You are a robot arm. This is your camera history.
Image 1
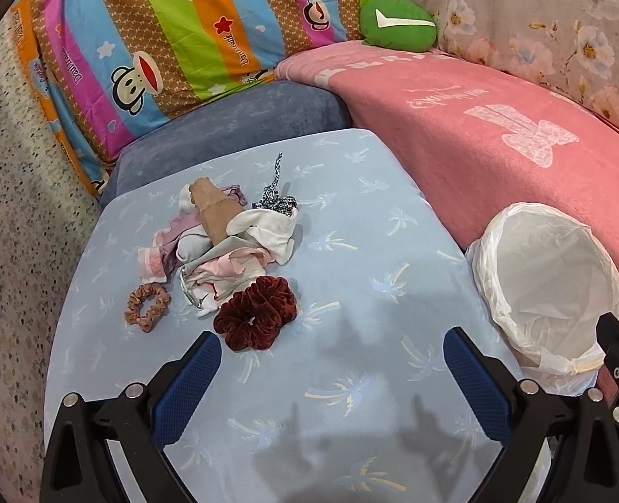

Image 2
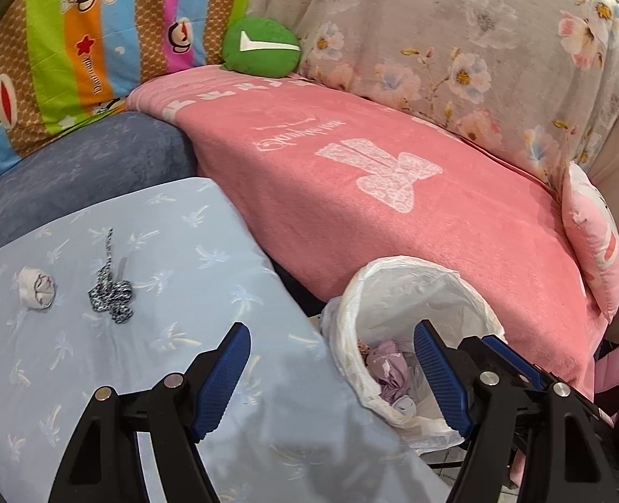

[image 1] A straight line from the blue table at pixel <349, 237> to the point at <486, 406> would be 0.273 meters long.
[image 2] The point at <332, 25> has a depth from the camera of 0.788 meters.
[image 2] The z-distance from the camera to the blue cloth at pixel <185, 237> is 0.358 meters.
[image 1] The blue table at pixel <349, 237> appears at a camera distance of 0.330 meters.
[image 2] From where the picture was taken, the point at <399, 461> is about 0.197 meters away.
